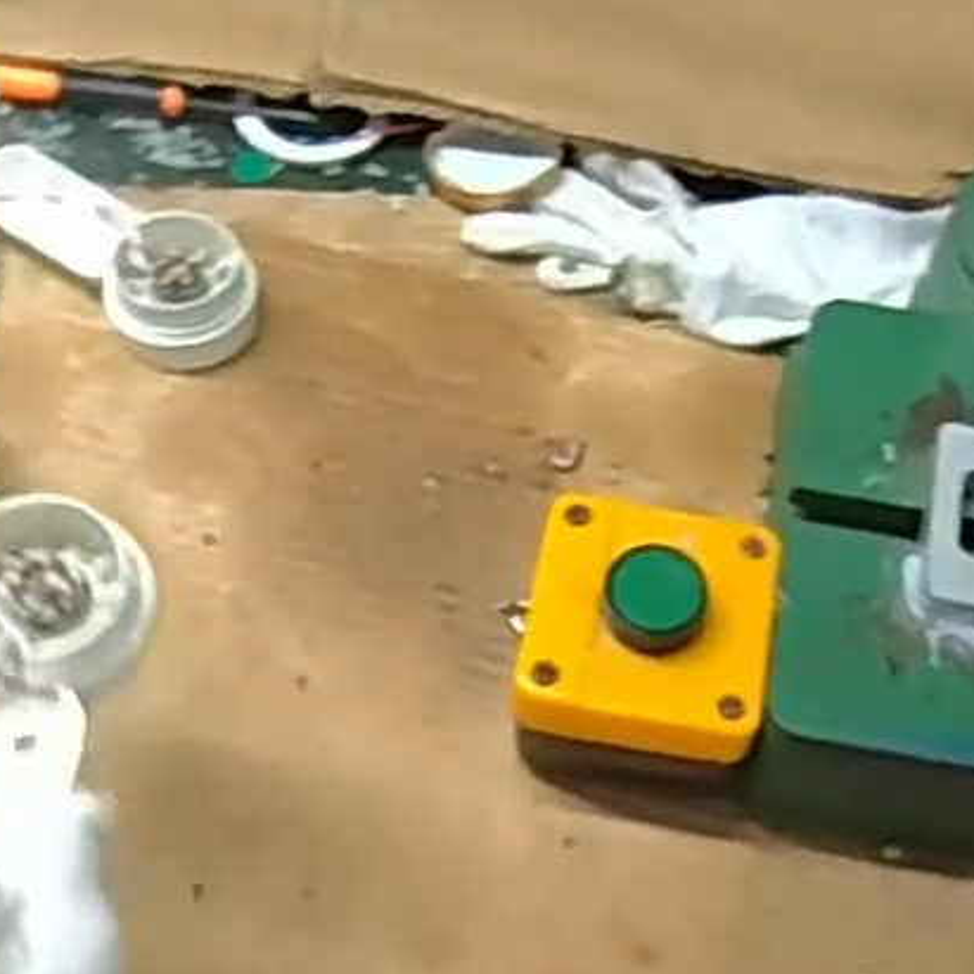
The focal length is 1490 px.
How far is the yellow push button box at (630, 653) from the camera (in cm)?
43.2
